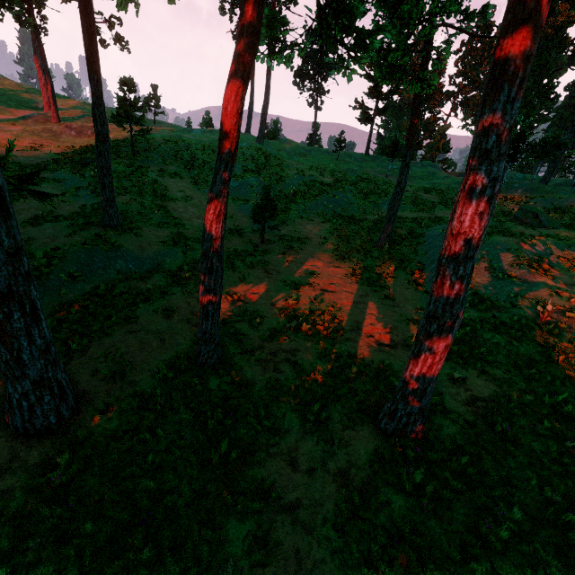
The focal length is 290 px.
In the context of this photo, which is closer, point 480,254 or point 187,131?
point 480,254

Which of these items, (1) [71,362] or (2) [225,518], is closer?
(2) [225,518]

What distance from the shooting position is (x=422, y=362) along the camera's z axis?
6438 mm

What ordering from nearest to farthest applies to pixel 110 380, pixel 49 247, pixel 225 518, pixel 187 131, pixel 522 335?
pixel 225 518, pixel 110 380, pixel 522 335, pixel 49 247, pixel 187 131

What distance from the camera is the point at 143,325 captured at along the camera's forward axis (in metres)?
9.97

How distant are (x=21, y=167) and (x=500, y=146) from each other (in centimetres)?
2913

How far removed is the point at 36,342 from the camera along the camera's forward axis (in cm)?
589

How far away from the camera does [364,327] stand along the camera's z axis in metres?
11.9

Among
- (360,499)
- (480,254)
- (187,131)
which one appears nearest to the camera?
(360,499)

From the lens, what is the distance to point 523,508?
5855 millimetres

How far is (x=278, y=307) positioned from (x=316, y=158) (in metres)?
33.0

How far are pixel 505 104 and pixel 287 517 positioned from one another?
848 cm

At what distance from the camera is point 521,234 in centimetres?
1619

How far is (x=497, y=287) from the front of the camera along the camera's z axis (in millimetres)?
13211

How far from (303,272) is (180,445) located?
10.5 metres

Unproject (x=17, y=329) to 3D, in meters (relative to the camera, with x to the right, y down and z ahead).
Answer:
(-5.21, 0.81, 5.55)

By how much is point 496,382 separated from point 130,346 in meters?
11.4

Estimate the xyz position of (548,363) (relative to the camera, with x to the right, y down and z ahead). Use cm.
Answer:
(863, 251, 951)

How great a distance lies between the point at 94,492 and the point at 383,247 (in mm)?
17403

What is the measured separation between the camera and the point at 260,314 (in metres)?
11.7

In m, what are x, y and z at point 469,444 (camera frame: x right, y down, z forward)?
(4.48, 3.86, 7.07)

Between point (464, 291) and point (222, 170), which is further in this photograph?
point (222, 170)

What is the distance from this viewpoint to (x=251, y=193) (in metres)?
24.8
